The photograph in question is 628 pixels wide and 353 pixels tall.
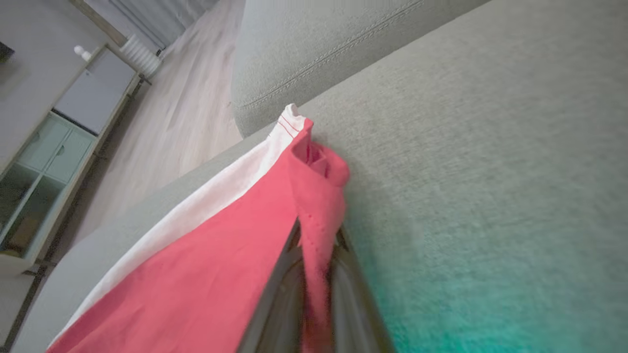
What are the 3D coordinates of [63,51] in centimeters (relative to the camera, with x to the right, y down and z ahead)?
(-225.7, -130.6, 203.1)

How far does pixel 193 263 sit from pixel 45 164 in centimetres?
214.0

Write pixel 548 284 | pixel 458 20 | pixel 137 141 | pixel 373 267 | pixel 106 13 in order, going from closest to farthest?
1. pixel 548 284
2. pixel 373 267
3. pixel 458 20
4. pixel 137 141
5. pixel 106 13

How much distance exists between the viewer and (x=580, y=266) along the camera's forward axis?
0.073 metres

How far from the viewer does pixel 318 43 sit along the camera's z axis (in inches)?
12.41

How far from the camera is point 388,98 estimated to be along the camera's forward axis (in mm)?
160

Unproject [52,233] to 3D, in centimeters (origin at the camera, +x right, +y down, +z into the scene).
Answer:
(-164.9, 23.4, 144.8)

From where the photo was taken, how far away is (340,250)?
78mm

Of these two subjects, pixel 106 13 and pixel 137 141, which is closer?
pixel 137 141

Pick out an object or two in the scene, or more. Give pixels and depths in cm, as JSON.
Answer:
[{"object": "pale cabinet", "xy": [48, 157], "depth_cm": 150.6}]

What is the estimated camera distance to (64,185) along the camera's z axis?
1557 millimetres

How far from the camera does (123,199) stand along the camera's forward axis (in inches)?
54.20

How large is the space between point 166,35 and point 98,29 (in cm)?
82.9

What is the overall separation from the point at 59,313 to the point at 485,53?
0.481 metres

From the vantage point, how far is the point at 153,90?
7.357 feet

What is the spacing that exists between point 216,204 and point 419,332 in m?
0.151

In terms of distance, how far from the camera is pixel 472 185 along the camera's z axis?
10.2 cm

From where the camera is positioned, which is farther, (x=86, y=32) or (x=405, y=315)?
(x=86, y=32)
